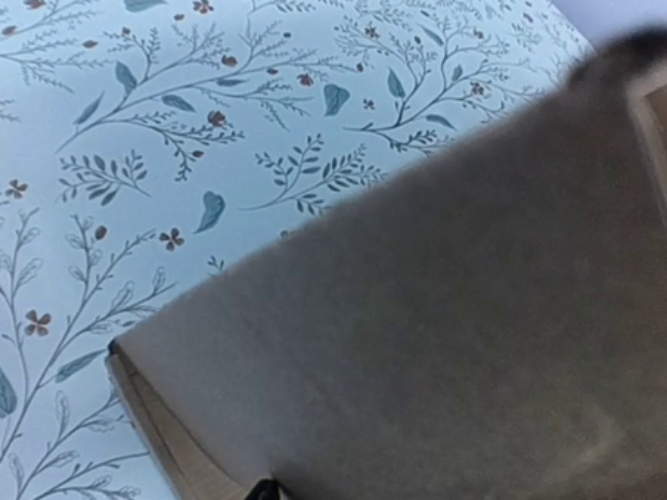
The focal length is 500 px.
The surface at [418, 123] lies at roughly 14.5 inches from the camera.
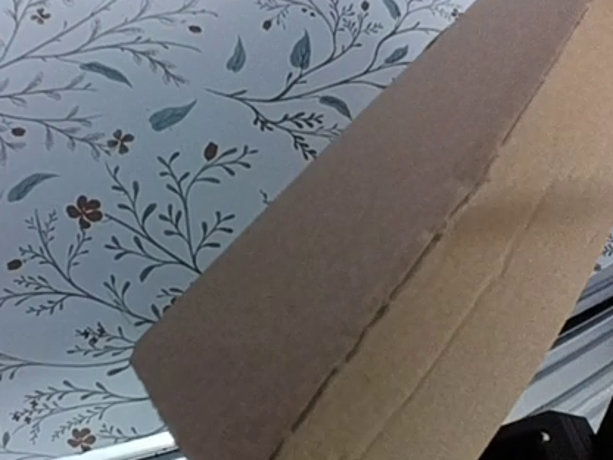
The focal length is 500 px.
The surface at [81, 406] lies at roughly 9.7 inches from the camera.
